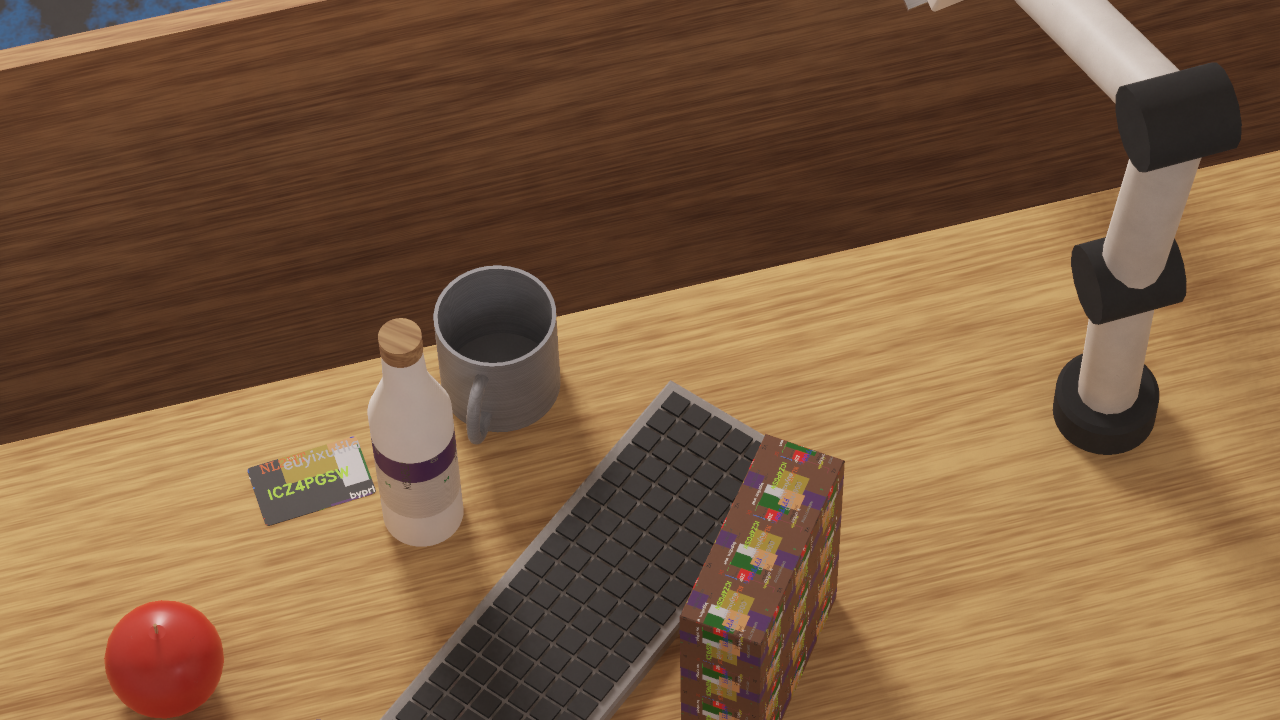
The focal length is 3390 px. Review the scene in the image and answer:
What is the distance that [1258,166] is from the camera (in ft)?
8.808

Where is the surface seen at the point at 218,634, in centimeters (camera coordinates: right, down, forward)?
(-30.0, 19.5, 241.2)

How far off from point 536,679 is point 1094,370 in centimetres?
46.6

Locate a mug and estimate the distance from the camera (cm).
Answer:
[497, 349], 259.4 cm

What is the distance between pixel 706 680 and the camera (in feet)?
7.569

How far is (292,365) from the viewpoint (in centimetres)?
300.7

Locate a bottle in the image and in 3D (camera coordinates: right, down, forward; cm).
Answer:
[413, 442], at (-15.9, 5.8, 238.5)

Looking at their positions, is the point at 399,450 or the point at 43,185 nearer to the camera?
the point at 399,450

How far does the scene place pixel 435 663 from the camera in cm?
243.0

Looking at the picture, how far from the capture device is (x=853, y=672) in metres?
2.436

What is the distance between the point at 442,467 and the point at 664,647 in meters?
0.206

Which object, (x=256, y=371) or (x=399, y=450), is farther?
(x=256, y=371)

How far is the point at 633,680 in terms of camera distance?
2.421 meters

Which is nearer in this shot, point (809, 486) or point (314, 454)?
point (809, 486)

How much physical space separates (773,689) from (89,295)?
2.636 feet

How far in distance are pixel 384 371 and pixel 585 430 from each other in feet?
0.827

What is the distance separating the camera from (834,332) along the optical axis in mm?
2602

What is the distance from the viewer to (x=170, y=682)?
7.772 ft

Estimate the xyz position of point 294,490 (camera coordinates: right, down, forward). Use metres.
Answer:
(-0.258, 0.097, 2.529)
